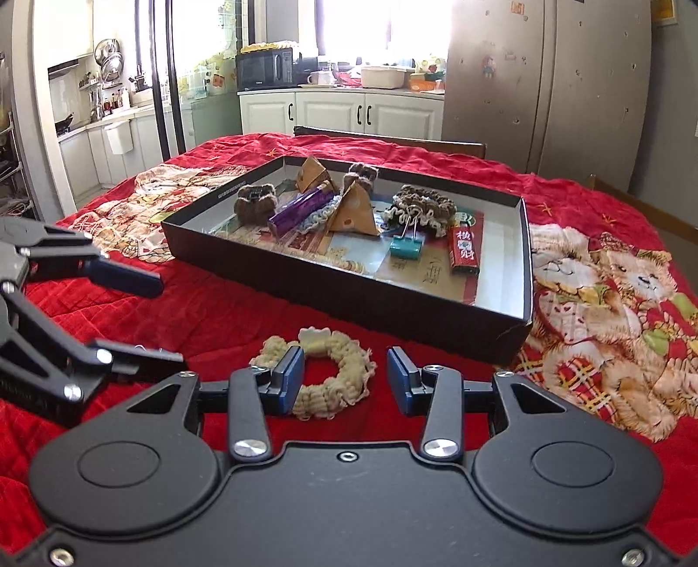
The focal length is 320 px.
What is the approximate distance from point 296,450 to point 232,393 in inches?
1.15

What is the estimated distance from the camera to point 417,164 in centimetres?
51.1

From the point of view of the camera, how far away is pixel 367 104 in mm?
1643

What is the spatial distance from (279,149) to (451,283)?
0.45 m

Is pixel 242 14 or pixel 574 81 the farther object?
pixel 242 14

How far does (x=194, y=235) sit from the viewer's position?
26.0cm

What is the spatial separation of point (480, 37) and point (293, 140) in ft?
3.23

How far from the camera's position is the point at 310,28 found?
1814 millimetres

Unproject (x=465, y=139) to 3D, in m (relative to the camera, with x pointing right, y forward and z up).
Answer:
(0.503, 1.234, 0.571)

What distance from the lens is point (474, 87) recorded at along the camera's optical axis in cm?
109.5

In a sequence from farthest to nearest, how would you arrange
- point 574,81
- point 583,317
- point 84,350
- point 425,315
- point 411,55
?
point 411,55
point 574,81
point 583,317
point 425,315
point 84,350

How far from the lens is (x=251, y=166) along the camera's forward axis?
1.701ft

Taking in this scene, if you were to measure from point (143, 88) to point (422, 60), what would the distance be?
2.94m

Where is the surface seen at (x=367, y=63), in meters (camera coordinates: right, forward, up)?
(0.139, 1.834, 1.405)

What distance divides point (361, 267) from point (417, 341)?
8.7 cm

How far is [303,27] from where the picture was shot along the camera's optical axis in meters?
1.80

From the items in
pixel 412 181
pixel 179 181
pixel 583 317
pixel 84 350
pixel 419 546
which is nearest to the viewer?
pixel 419 546

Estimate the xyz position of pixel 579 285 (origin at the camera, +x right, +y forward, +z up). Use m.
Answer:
(0.227, 0.257, -0.011)

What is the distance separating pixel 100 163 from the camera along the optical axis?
2.59m

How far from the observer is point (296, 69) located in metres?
1.72

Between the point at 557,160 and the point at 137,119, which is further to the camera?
the point at 137,119

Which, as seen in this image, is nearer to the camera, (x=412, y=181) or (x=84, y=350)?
(x=84, y=350)

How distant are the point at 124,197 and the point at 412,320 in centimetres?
50.4
